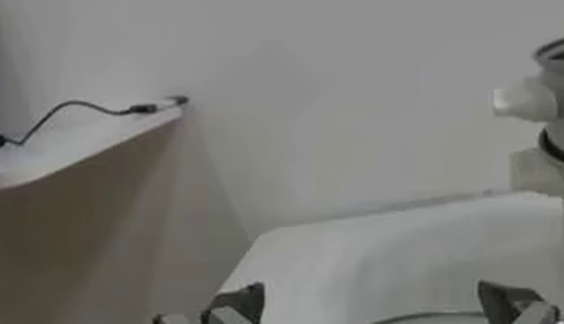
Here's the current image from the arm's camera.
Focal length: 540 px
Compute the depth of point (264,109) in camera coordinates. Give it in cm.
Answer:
79.9
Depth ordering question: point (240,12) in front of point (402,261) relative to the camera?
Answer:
no
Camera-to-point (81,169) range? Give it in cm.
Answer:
90.5
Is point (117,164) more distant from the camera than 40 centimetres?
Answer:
yes
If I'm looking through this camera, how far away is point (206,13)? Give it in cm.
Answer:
78.3
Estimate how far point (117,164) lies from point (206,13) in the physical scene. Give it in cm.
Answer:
28.4
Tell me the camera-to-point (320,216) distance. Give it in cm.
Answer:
82.3
